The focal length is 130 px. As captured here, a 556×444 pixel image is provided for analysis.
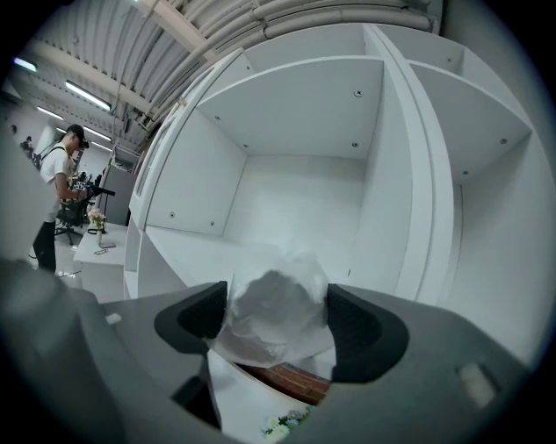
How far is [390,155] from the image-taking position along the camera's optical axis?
10.8 cm

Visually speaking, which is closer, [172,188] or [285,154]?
[172,188]

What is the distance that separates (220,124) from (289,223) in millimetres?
330

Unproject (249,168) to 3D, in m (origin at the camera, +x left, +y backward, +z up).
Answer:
(0.097, -0.434, 0.184)

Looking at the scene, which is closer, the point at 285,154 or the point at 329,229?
the point at 329,229

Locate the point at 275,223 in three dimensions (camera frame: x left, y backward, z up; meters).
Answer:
(0.007, -0.365, -0.004)

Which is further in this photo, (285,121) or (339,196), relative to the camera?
(339,196)

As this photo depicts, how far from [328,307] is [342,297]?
2.2cm

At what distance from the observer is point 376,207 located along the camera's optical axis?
5.90 inches

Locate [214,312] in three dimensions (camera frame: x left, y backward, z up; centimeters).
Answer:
(3.8, -6.7, -5.6)

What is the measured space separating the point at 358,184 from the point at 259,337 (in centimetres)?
34.7

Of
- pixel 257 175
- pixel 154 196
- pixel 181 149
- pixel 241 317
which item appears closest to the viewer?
pixel 241 317

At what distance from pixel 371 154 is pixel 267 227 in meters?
0.306

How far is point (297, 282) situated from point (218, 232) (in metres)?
0.400

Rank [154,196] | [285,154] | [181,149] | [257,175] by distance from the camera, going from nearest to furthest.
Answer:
[154,196] → [181,149] → [285,154] → [257,175]

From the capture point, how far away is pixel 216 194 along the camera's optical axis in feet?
1.227

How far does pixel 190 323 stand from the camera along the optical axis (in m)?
0.047

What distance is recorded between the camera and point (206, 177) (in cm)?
33.2

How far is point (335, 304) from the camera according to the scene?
72 millimetres

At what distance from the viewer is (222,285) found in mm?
80

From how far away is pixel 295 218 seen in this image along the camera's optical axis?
34.4 centimetres

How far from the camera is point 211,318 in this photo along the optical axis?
63 millimetres

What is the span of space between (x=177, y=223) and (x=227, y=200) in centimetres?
17.6
